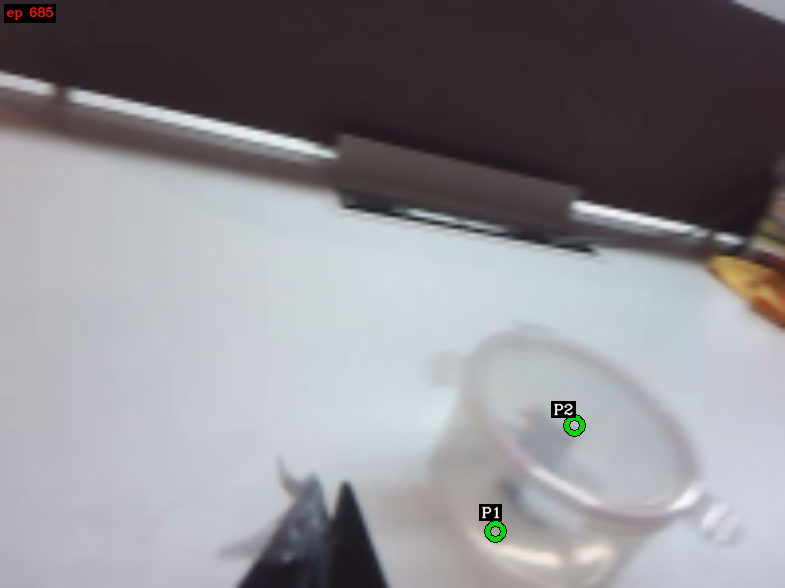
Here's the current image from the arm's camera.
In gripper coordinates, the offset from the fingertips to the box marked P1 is 72 millimeters right, 277 millimeters down and 209 millimeters forward.
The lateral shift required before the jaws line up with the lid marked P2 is 123 millimeters right.
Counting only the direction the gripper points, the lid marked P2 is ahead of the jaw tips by 245 millimeters.
